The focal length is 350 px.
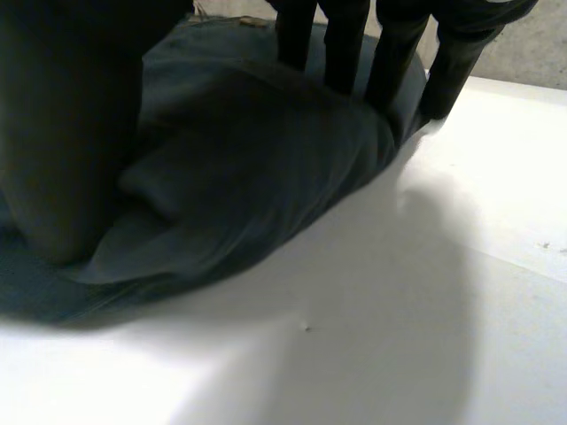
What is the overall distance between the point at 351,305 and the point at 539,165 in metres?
0.191

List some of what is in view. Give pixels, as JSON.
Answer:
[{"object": "cloth", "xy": [267, 159]}]

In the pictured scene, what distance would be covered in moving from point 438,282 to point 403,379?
0.142 ft

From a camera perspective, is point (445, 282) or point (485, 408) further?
point (445, 282)

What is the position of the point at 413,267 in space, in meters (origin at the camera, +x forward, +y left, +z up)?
(0.133, -0.051, -0.022)

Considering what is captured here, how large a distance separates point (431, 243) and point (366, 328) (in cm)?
5.5

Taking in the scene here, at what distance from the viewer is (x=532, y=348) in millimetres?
103

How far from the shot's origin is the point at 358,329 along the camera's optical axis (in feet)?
0.363

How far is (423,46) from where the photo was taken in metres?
0.606

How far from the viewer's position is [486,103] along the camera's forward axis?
37.2 cm

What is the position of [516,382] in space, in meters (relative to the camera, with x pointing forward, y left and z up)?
(0.093, -0.064, -0.047)

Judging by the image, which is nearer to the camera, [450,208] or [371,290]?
[371,290]

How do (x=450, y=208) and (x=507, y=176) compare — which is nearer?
(x=450, y=208)

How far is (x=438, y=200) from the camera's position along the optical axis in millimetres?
177

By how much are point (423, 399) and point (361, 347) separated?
2.1 centimetres

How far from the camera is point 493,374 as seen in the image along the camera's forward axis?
0.095 meters

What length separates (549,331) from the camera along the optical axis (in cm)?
10.8

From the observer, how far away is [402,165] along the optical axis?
0.688 feet
